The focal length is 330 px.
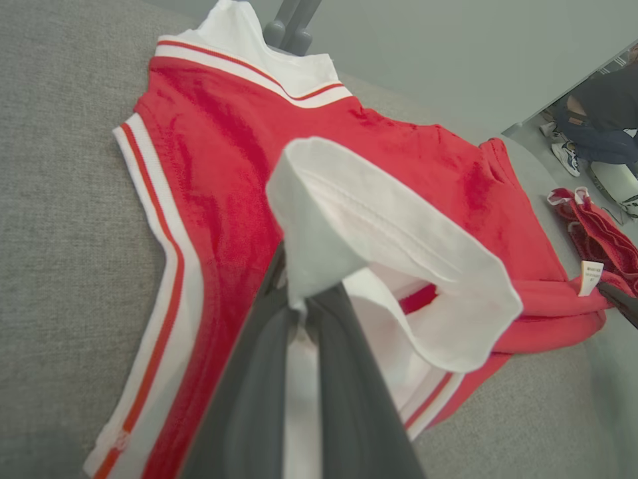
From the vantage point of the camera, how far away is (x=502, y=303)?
0.122 m

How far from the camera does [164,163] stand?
0.150 meters

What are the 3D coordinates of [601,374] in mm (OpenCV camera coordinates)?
(280, 134, 334)

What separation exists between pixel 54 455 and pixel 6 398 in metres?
0.024

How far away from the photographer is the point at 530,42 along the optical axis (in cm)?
81.2

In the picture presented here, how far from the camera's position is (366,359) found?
6.5cm

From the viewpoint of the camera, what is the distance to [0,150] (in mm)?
117

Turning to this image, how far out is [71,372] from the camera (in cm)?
10.3

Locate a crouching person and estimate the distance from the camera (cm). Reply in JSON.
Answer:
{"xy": [631, 113], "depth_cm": 193.0}

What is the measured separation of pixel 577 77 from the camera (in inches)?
39.53

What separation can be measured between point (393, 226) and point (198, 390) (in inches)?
3.71

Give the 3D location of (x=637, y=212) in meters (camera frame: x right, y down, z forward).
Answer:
(2.343, -0.198, 2.457)

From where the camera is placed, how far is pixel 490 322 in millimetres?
118

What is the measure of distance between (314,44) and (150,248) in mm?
650

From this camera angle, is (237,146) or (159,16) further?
(159,16)

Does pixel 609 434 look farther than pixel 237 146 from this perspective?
Yes

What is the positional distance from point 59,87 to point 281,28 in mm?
539

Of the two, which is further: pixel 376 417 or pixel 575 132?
pixel 575 132
